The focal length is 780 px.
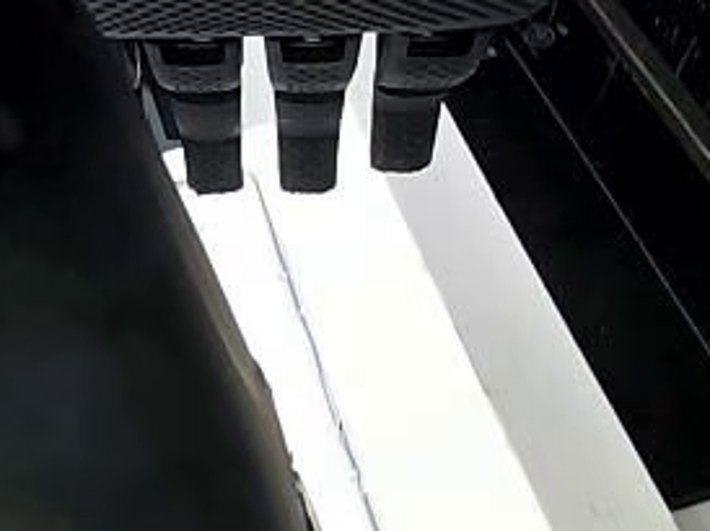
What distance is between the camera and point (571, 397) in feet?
0.907

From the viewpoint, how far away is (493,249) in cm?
30.3

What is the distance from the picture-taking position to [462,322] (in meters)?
0.290

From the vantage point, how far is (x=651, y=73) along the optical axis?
1.315ft

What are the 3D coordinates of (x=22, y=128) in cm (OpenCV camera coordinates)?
(-2.2, -0.9, 5.0)

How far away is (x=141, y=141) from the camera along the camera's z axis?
5.9cm

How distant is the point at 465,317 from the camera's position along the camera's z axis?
291mm

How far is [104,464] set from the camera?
6.1cm

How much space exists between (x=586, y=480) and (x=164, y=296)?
231 mm

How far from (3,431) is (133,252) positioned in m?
0.017

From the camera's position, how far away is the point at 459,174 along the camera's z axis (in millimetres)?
319

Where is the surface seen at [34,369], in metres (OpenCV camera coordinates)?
(-0.024, 0.008, 0.055)

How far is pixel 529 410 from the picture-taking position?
10.82 inches

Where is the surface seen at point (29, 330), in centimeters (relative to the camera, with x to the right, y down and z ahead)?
(-2.3, 0.5, 5.4)
